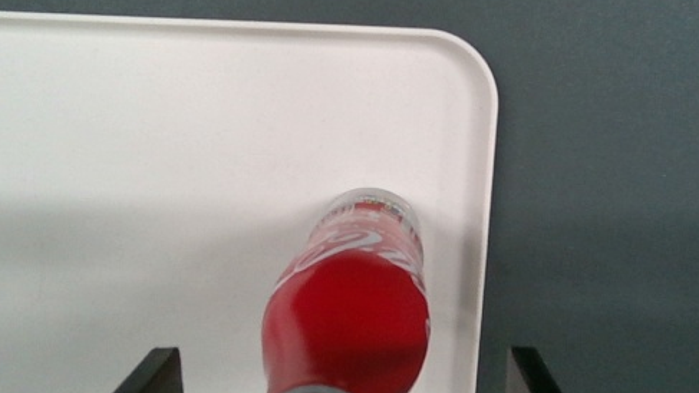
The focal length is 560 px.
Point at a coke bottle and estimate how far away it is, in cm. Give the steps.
Pixel: (346, 326)
Edges: (262, 343), (418, 376)
Span in the image = sqrt((418 - 262)^2 + (376 - 343)^2) = 159 px
Actual span: about 4.3 cm
Depth = focal length * actual span / span in the image = 560 * 4.3 / 159 = 15.1 cm
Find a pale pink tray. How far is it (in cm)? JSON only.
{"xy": [125, 154], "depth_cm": 28.1}
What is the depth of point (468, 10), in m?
0.269
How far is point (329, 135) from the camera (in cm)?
27.6
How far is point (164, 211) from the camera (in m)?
0.284
